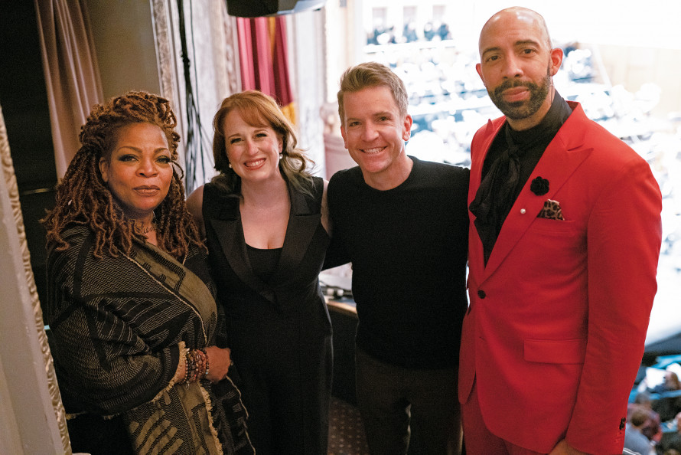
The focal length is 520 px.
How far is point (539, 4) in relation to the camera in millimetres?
3451

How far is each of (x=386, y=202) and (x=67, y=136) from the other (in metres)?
1.46

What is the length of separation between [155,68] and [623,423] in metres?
2.14

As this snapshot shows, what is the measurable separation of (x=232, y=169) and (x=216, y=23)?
2.07 meters

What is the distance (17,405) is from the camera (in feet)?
2.61

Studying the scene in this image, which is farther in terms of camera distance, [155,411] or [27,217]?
[27,217]

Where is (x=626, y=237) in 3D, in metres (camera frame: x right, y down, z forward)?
(0.59, 0.02, 1.09)

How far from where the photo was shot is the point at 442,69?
4.42m

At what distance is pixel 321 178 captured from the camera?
6.26 feet

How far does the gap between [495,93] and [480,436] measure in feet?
3.06

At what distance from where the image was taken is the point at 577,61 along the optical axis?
3557mm

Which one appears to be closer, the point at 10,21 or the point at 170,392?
the point at 170,392

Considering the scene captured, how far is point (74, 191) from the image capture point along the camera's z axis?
55.1 inches

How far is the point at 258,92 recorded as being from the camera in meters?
1.71

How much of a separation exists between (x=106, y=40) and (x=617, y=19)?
298 cm

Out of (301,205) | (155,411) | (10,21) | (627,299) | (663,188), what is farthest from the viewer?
(663,188)

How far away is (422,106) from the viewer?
4172mm

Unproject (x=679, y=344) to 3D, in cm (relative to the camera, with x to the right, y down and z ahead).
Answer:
(173, 59, 266)

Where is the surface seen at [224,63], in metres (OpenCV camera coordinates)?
(-0.80, -1.13, 3.60)

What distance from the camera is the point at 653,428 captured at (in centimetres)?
214

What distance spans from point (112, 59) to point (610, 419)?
2.31 m

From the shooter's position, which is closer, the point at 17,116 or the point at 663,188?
the point at 17,116

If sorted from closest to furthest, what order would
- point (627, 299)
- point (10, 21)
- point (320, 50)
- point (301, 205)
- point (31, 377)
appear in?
1. point (31, 377)
2. point (627, 299)
3. point (301, 205)
4. point (10, 21)
5. point (320, 50)
